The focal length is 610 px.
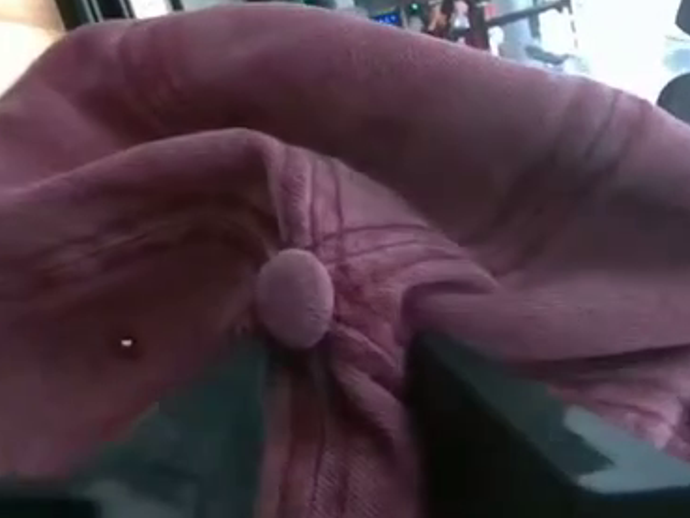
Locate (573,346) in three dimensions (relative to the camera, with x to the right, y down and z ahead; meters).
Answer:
(0.036, 0.014, 0.100)

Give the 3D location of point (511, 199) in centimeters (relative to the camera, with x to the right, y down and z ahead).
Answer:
(2.9, -1.0, 10.9)

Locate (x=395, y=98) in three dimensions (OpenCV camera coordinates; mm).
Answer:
(8, -28, 106)

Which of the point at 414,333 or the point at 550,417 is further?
the point at 414,333

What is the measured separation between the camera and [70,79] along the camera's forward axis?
0.372 ft

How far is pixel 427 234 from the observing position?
108 millimetres

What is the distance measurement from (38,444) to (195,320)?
40 mm

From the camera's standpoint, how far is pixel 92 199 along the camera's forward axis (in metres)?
0.10

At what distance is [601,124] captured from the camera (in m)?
0.10

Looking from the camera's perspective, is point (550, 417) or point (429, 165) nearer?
point (550, 417)

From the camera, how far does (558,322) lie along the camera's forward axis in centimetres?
10.2

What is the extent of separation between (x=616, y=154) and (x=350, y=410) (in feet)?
0.20

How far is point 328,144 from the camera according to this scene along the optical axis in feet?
0.36

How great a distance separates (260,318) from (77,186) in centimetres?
4.0

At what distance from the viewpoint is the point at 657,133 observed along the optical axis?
0.347ft

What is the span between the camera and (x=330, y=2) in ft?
2.94

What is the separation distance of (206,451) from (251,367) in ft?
0.08

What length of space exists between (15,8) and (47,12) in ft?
0.10

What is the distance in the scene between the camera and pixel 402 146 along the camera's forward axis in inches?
4.24
